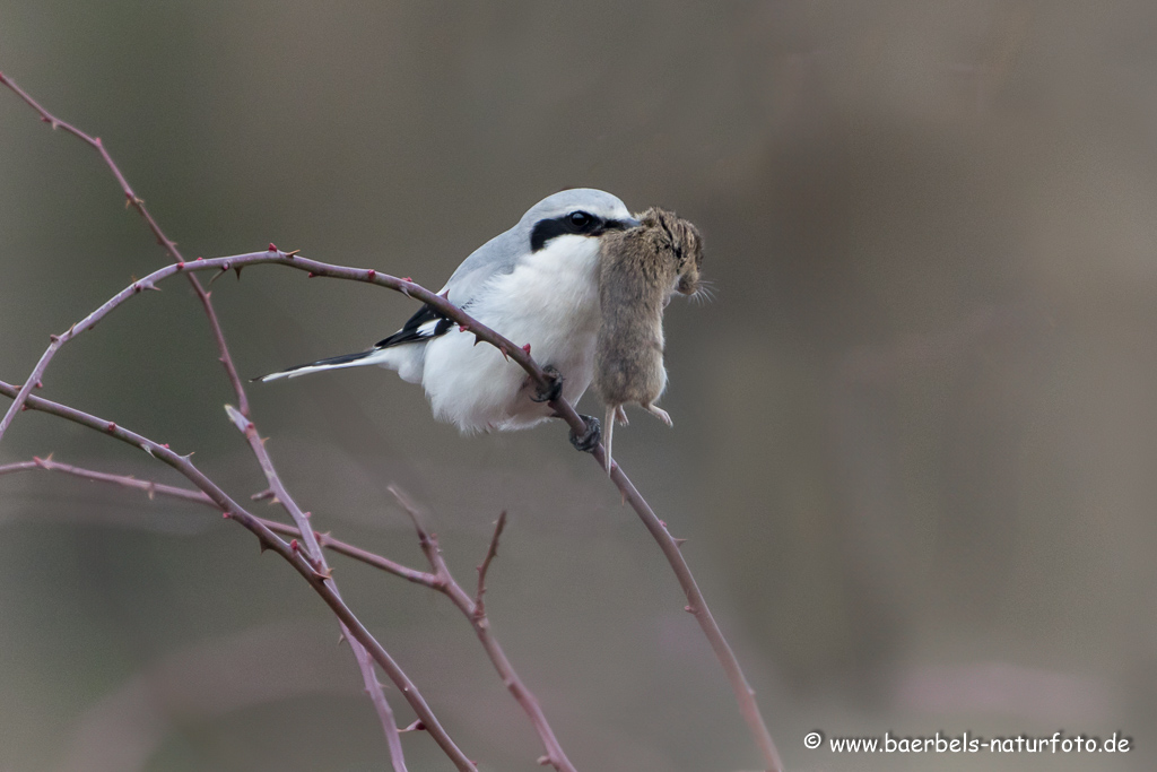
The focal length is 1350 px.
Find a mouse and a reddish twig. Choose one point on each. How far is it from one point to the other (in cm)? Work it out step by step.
Mouse: at (641, 311), depth ~ 57.6 cm
Reddish twig: at (487, 565), depth ~ 47.1 cm
Gap in the image plane ~ 11.1 cm
Depth gap = 57.6 - 47.1 = 10.5 cm
Straight-line distance = sqrt(gap in the image plane**2 + depth gap**2) = sqrt(11.1**2 + 10.5**2) = 15.3 cm
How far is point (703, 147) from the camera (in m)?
0.85
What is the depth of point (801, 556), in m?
0.85
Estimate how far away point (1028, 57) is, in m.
0.83
